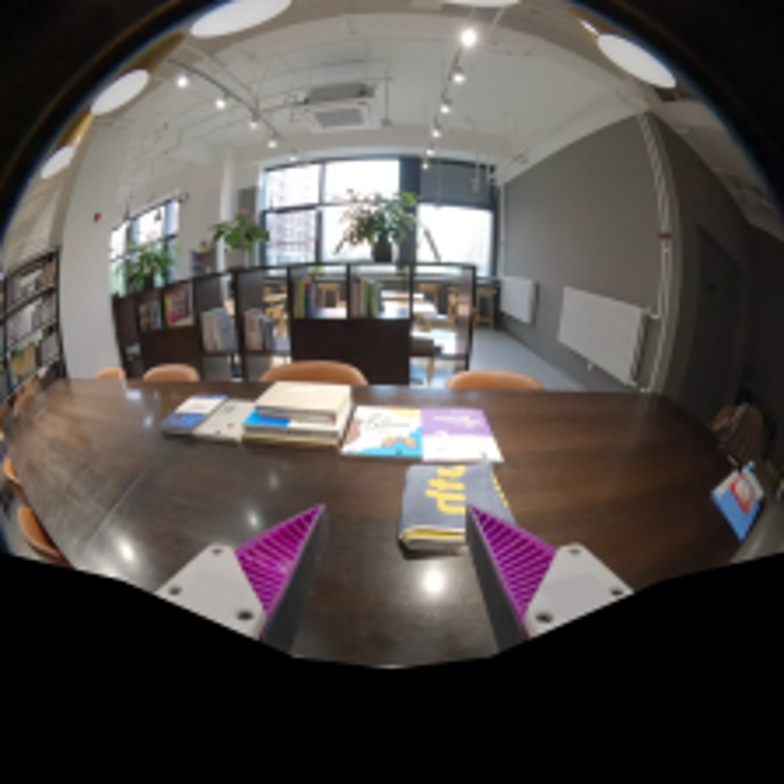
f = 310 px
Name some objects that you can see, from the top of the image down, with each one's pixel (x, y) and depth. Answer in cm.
- green potted plant: [386, 222]; 162.6 cm
- green potted plant: [243, 232]; 175.6 cm
- white radiator: [516, 295]; 476.2 cm
- black bookshelf: [232, 323]; 198.7 cm
- white radiator: [610, 334]; 230.4 cm
- orange chair: [323, 372]; 114.5 cm
- orange chair: [166, 372]; 114.5 cm
- orange chair: [467, 379]; 111.2 cm
- thick cream book: [288, 400]; 75.2 cm
- blue and white book: [194, 411]; 80.2 cm
- blue and white book: [260, 428]; 70.6 cm
- purple book: [449, 435]; 74.6 cm
- dark gray book: [435, 498]; 51.1 cm

